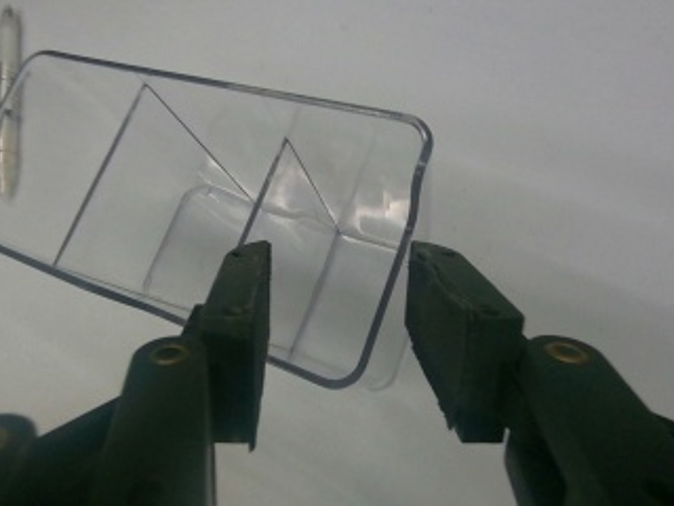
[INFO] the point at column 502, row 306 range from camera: 7.7 centimetres
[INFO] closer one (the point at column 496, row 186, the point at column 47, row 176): the point at column 496, row 186
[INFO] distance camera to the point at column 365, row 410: 18.2 centimetres
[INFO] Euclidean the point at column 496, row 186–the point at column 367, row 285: 6.7 centimetres
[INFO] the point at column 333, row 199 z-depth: 21.0 centimetres
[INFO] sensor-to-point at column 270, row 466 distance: 18.3 centimetres
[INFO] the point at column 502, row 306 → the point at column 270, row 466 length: 14.3 centimetres
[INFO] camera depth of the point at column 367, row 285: 19.6 centimetres
